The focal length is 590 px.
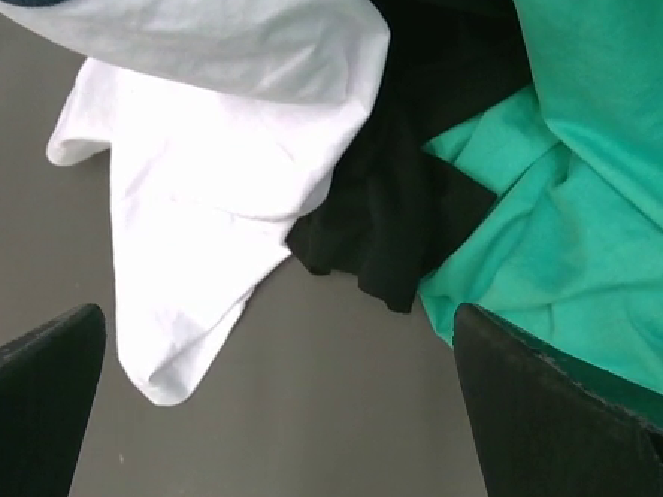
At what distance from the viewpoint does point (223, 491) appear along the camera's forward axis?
0.337m

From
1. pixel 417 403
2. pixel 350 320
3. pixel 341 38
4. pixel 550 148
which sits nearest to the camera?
pixel 341 38

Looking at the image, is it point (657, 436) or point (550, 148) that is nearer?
point (657, 436)

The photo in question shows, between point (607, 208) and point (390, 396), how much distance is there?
14.6 cm

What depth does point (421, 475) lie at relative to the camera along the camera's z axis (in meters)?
0.303

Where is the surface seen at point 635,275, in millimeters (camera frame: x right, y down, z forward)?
(120, 11, 240)

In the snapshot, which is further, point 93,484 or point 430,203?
point 93,484

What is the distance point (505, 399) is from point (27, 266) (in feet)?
1.396

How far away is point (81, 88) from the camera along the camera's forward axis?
401 mm

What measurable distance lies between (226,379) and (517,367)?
270 millimetres

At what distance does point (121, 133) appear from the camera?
36.7 centimetres

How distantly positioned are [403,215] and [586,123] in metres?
0.090

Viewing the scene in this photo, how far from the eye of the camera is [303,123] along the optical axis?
267 millimetres

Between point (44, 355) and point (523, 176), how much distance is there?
0.787ft

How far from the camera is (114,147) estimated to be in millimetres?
368

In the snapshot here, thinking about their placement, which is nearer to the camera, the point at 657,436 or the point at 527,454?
the point at 657,436

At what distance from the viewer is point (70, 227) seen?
0.439m

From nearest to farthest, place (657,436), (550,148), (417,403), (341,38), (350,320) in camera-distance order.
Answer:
(657,436) < (341,38) < (550,148) < (417,403) < (350,320)

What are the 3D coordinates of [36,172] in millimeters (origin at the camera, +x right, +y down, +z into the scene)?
(-247, -64, 471)

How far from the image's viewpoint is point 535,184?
0.285 m

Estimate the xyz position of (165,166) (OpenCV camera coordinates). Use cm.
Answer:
(-10.2, -5.0, 35.3)

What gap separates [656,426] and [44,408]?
102mm

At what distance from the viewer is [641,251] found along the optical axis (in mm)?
239
